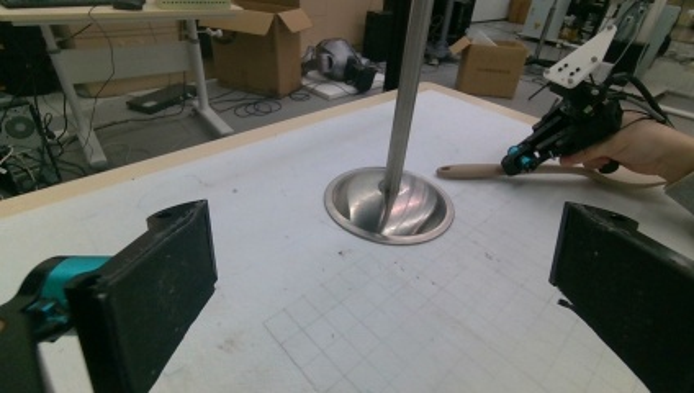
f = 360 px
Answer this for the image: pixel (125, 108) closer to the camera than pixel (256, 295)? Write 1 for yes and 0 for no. 0
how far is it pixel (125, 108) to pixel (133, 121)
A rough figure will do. Somewhere around 20 centimetres.
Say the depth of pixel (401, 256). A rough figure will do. Somewhere near 35 centimetres.
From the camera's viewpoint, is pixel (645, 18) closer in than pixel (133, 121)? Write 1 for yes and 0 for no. 0
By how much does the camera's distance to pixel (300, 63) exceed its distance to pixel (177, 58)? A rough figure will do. Pixel (300, 63) is 65 centimetres farther back.
